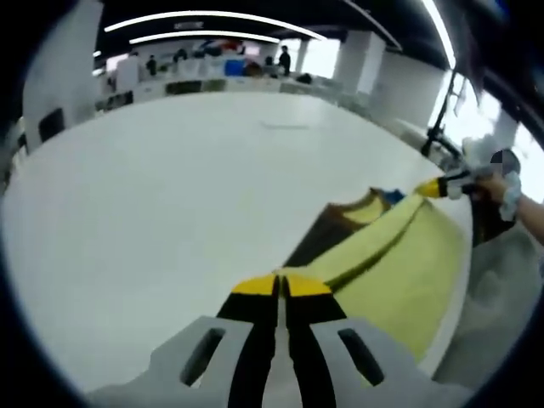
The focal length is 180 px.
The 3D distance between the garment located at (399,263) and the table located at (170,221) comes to 10.9 inches.
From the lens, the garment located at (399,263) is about 6.9 inches away.
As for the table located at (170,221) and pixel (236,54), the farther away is pixel (236,54).
